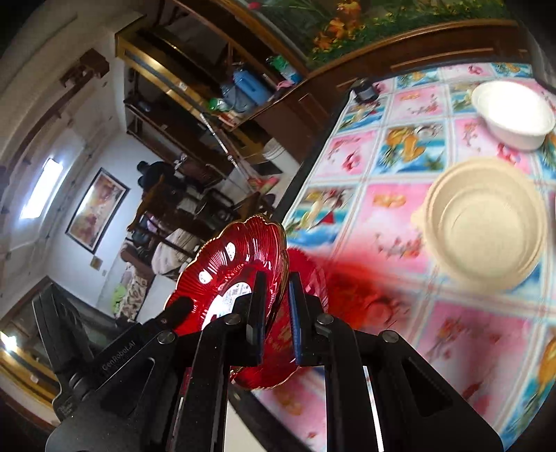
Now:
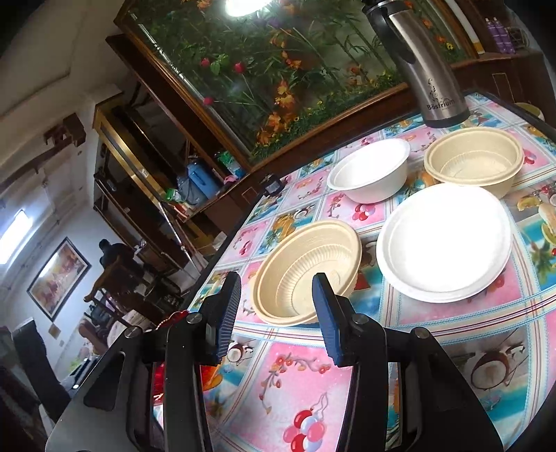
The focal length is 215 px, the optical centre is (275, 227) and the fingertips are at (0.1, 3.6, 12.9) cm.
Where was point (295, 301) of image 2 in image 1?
[458, 252]
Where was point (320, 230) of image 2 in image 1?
[488, 170]
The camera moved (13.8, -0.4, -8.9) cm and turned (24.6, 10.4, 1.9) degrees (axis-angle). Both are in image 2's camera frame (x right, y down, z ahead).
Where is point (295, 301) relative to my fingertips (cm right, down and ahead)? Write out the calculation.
In image 1: (458, 252)
Lens distortion: too large to triangulate
Depth by eye ≈ 26.3 cm
Right of the camera ≈ 2.5 cm
Down from the camera ≈ 9.5 cm
From the fingertips = (right, down, depth) - fingertips = (2.5, 9.5, 26.3) - (0.1, 3.6, 12.9) = (2.4, 5.9, 13.4) cm
Between the fingers? no
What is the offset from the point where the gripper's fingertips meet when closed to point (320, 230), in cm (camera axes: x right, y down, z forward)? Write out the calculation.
In image 1: (488, 170)
Lens distortion: too large to triangulate
Depth by eye ≈ 27.5 cm
Right of the camera = (x - centre x) * depth / focal length = (320 - 275) * 27.5 / 215 = 5.8 cm
Down from the camera = (y - centre y) * depth / focal length = (230 - 227) * 27.5 / 215 = 0.4 cm
From the fingertips = (right, down, depth) - fingertips = (5.8, 0.4, 27.5) - (0.1, 3.6, 12.9) = (5.7, -3.2, 14.6) cm
Between the fingers? no
